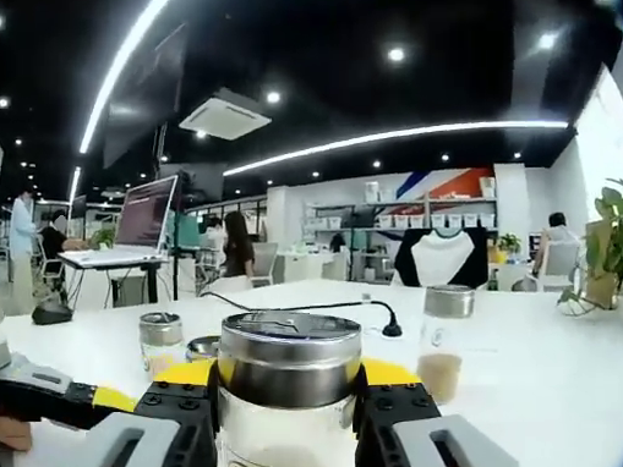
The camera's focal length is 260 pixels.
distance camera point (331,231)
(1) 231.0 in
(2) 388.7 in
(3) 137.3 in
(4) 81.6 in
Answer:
1
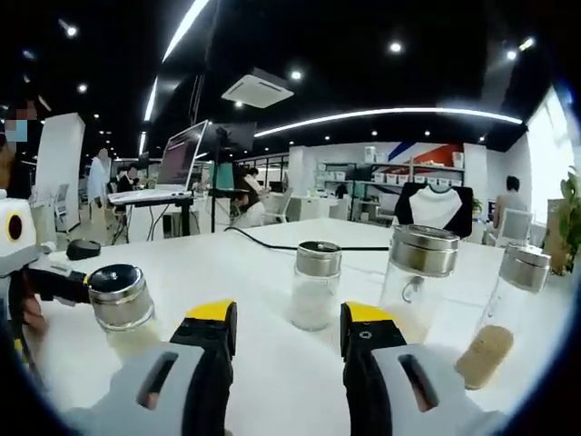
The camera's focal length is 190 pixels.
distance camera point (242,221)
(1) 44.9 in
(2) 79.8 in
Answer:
2
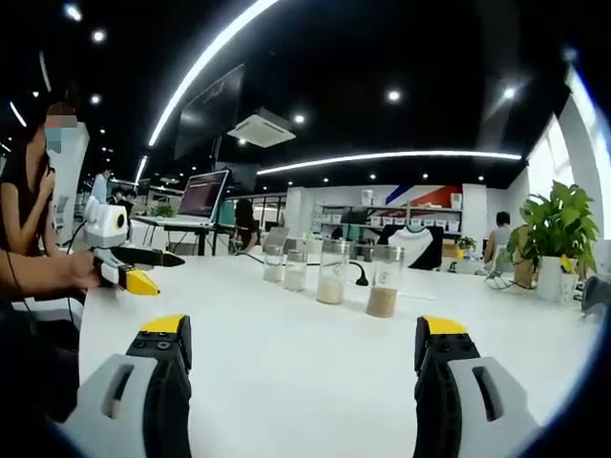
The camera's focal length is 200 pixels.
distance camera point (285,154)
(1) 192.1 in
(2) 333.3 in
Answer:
1
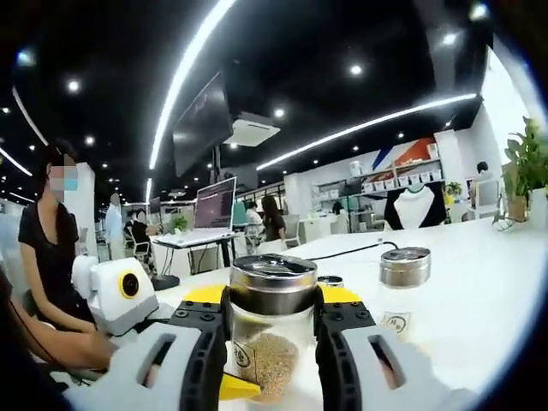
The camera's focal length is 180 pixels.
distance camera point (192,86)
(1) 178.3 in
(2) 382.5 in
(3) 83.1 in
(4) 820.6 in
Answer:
3
